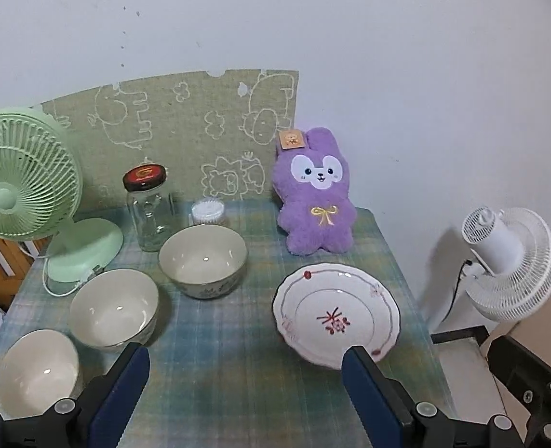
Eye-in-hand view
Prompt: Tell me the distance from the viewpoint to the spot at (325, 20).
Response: 41.4 centimetres

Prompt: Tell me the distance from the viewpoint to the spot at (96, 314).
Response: 33.2 centimetres

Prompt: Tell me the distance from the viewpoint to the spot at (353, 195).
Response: 63.4 centimetres

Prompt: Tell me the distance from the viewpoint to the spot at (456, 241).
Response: 74.8 centimetres

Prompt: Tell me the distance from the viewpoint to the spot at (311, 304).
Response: 41.3 centimetres

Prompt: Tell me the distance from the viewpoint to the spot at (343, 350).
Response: 35.1 centimetres

